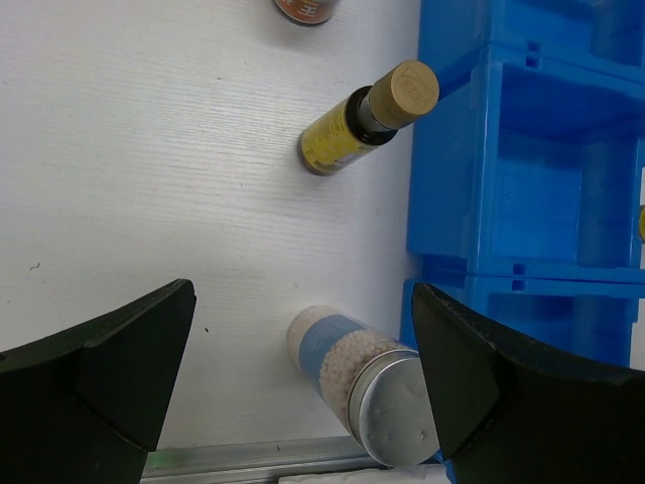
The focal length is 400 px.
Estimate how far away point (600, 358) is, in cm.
39.9
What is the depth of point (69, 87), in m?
0.282
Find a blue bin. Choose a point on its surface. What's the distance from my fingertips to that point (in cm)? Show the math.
Where the fingertips would meet: at (300, 290), depth ≈ 14.9 cm
Blue bin: at (529, 155), depth ≈ 40.1 cm
Ahead = object depth − fingertip depth = 40.1 − 14.9 = 25.2 cm
Right of the fingertips ≈ 22.4 cm
Down from the fingertips ≈ -10.9 cm
Total distance = √(ahead² + right² + down²) = √(25.2² + 22.4² + (-10.9)²) = 35.4 cm
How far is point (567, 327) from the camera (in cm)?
42.1
